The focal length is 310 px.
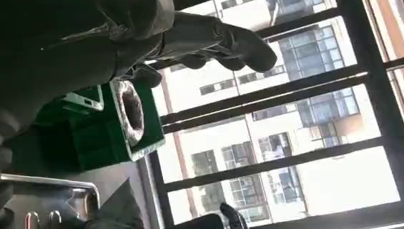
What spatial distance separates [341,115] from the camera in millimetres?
2350

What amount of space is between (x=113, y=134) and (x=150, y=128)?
8.91 inches

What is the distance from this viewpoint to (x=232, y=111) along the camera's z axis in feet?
8.247

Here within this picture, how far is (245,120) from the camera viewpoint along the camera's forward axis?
2.509 metres

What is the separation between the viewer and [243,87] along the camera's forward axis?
251.8cm

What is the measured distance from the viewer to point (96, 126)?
1.828ft

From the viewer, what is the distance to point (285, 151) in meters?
2.423

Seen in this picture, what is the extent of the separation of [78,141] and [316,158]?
2.122 metres

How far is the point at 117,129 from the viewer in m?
0.551

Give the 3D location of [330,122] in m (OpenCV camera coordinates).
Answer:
(0.963, 0.057, 2.363)

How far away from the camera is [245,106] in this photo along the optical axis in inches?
98.21

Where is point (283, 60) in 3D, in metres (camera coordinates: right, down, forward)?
(0.639, -0.426, 2.463)

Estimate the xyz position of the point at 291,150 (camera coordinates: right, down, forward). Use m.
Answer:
(0.691, 0.279, 2.412)

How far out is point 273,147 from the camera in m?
2.445
